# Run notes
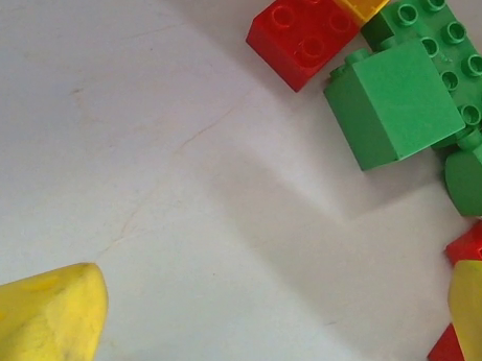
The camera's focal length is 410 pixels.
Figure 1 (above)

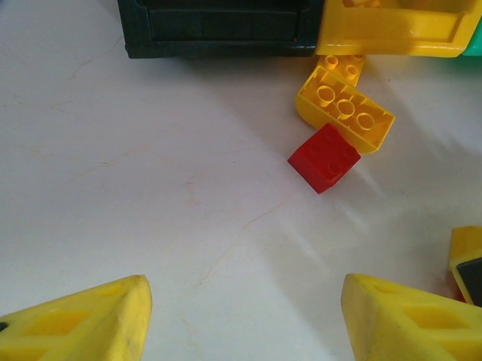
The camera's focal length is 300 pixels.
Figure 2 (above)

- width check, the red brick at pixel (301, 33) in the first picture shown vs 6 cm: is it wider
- no
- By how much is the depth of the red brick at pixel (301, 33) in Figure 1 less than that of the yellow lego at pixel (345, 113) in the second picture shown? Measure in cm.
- 3.8 cm
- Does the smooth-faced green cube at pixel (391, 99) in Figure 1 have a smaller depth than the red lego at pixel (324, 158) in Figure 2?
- yes
